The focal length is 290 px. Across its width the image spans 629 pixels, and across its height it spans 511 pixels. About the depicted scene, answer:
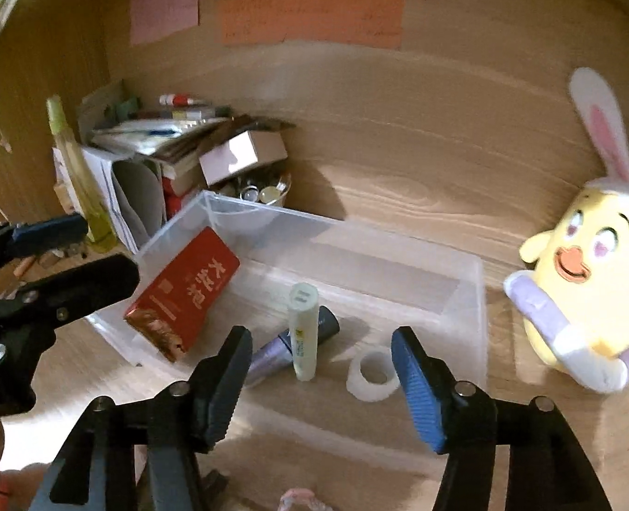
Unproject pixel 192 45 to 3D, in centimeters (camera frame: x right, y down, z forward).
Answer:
(-15.7, -26.9, 26.8)

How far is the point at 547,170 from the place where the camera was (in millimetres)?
211

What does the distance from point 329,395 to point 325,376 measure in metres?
0.02

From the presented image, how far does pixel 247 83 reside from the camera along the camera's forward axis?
0.29 m

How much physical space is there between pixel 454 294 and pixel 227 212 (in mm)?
224

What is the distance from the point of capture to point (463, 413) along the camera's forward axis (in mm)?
61

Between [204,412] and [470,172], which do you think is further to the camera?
[470,172]

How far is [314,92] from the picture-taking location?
0.27 m

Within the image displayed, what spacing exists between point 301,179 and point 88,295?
296mm

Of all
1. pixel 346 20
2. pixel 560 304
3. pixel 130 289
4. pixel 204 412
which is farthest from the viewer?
pixel 346 20

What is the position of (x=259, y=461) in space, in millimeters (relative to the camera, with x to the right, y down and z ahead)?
(-39, 143, 159)

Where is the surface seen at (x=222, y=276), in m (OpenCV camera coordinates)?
(-0.089, 0.020, 0.267)

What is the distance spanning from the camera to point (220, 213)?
0.27 metres

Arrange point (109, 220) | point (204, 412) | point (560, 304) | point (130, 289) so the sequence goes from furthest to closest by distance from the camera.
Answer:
point (109, 220), point (560, 304), point (130, 289), point (204, 412)

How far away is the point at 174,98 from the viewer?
0.31 metres

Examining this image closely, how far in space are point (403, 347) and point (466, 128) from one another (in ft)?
0.77

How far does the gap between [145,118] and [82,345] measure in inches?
10.97

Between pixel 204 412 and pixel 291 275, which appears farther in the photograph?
pixel 291 275

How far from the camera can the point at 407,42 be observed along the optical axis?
0.657 ft

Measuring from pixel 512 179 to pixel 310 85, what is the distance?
0.770 feet

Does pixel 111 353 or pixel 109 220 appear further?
pixel 109 220

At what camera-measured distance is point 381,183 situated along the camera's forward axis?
30.9cm

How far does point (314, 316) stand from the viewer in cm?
13.3
